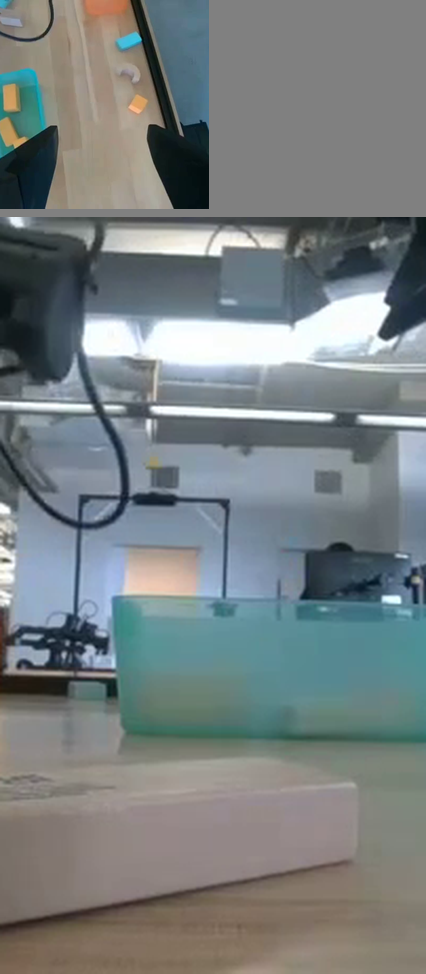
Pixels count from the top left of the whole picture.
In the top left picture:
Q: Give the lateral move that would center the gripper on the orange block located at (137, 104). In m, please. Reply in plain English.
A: The left/right gap between the gripper fingers and the orange block located at (137, 104) measures 0.108 meters to the right.
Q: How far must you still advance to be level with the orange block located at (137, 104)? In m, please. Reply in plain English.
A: Counting only the direction the gripper points, the orange block located at (137, 104) is ahead of the jaw tips by 0.299 meters.
